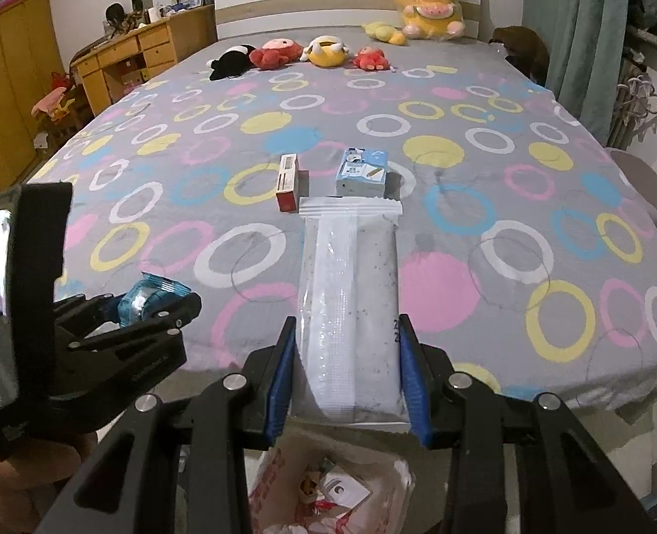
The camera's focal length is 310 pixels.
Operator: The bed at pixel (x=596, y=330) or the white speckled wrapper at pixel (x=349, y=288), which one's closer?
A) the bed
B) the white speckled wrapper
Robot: B
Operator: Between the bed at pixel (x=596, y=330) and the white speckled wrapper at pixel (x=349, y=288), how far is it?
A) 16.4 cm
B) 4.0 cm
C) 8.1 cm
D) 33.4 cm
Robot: D
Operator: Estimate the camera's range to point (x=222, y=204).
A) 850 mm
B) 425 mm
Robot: B
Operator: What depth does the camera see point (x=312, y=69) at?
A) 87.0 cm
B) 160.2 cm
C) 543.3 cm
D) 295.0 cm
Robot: A
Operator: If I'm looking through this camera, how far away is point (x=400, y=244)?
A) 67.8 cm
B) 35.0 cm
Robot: B
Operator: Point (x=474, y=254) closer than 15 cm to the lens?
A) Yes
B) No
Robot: B
